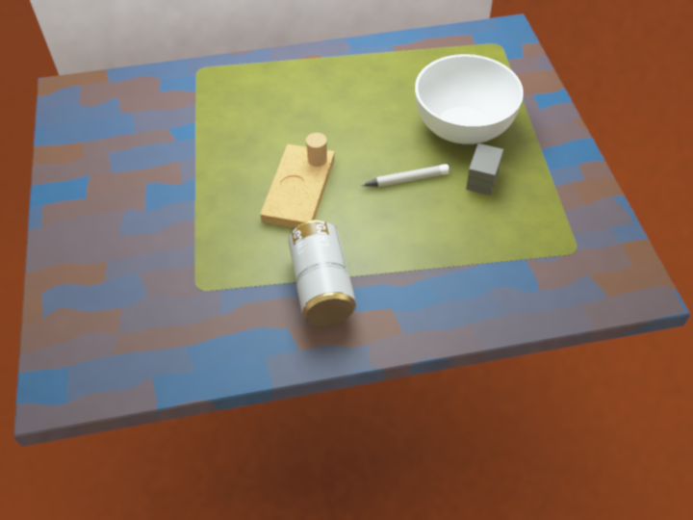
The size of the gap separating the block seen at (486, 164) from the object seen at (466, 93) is 1 cm.
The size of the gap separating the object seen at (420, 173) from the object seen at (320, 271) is 11 cm.
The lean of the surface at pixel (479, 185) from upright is 0 deg.
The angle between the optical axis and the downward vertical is 37 deg.
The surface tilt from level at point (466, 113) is 0 deg.
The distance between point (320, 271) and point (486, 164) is 30 cm.
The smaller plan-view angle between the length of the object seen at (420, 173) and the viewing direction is 77 deg.
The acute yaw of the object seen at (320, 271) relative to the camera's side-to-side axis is 79 deg.
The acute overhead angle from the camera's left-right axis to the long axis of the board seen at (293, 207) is 77 deg.
